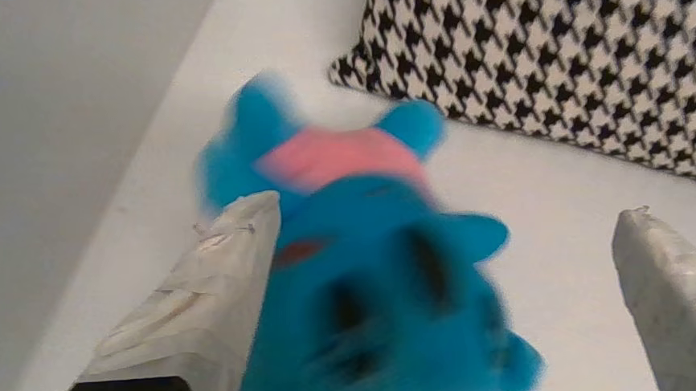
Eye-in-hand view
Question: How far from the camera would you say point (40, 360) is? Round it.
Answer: ~21 cm

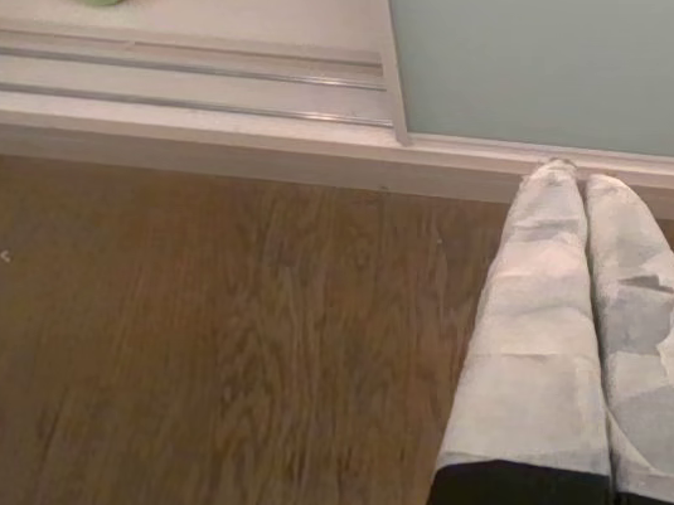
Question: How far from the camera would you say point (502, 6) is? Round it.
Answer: ~54 cm

